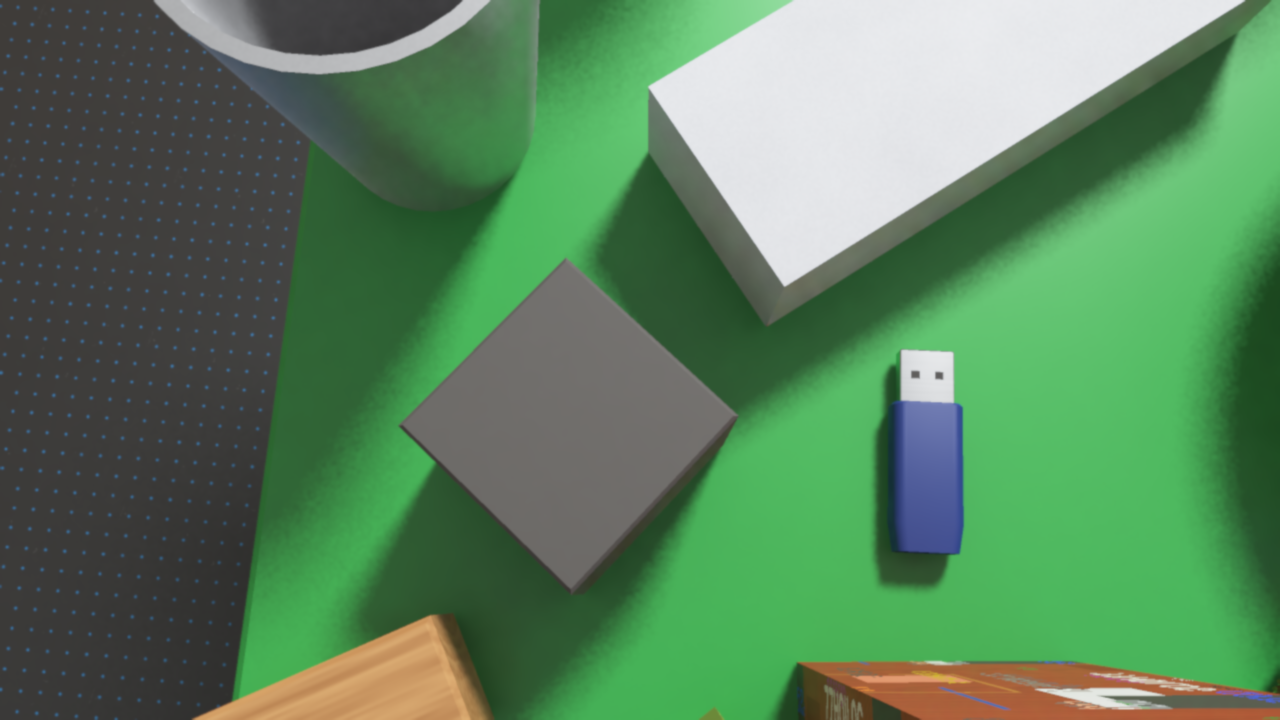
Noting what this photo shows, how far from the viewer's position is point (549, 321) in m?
0.213

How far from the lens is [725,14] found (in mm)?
275

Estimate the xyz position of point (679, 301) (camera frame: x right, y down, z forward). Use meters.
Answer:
(0.009, -0.014, 0.260)

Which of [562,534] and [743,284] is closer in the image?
[562,534]

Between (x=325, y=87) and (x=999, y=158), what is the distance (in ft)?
0.453

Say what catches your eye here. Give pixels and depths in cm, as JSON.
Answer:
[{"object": "cube", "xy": [571, 427], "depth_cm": 20.9}]

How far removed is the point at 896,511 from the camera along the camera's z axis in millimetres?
242

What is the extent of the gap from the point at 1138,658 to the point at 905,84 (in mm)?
133

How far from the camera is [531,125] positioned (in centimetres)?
25.9

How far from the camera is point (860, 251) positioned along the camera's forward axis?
0.240m

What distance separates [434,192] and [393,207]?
0.022 m

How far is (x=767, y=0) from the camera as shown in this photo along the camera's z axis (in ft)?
0.905

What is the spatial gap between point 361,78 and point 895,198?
0.110m

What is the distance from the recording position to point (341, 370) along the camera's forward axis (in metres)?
0.257

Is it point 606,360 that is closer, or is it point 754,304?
point 606,360

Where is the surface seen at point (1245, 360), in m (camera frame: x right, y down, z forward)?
(0.138, 0.000, 0.257)

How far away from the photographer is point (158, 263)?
1068 millimetres

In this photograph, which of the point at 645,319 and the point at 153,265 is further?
the point at 153,265
